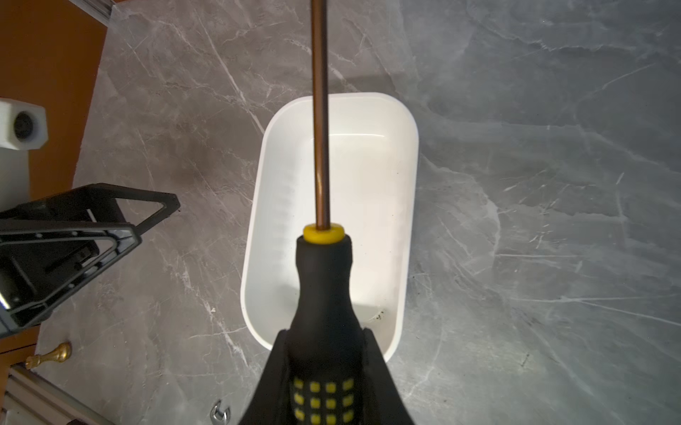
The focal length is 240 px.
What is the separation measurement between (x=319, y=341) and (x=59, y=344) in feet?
2.13

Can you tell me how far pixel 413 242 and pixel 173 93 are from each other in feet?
1.51

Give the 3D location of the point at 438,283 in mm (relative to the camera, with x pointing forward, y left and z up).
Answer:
(251, -110, -75)

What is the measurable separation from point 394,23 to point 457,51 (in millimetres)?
88

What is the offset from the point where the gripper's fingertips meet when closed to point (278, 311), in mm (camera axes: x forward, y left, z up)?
(185, 64, -64)

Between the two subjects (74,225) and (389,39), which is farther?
(389,39)

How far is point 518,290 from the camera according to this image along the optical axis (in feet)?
0.75

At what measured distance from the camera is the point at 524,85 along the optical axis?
9.88 inches

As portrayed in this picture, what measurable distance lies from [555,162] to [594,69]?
0.306 feet

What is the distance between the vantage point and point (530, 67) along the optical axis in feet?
0.82

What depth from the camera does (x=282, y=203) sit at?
29.9cm

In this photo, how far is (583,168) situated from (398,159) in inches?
6.75

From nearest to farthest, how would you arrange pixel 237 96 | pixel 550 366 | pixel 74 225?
pixel 74 225 → pixel 550 366 → pixel 237 96

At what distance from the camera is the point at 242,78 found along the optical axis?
14.82 inches

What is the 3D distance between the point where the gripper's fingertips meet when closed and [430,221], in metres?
0.20

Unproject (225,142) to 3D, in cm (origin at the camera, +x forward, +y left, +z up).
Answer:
(37.1, 16.8, 9.3)

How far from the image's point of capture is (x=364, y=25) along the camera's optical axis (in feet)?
1.05

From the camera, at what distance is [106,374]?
0.39m

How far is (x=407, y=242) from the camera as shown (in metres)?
0.20

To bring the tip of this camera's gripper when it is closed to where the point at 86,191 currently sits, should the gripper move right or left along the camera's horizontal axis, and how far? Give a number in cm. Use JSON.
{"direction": "left", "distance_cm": 24.6}

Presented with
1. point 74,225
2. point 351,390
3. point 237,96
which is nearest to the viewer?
point 351,390

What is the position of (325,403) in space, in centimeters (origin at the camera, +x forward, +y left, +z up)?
(6.1, 0.2, -4.7)

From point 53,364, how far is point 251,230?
52.0cm

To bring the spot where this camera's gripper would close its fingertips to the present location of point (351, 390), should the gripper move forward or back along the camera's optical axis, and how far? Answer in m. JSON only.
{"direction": "back", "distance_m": 0.030}

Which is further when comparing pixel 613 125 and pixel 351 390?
pixel 613 125

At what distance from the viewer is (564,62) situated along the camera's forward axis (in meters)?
0.24

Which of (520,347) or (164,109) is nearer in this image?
(520,347)
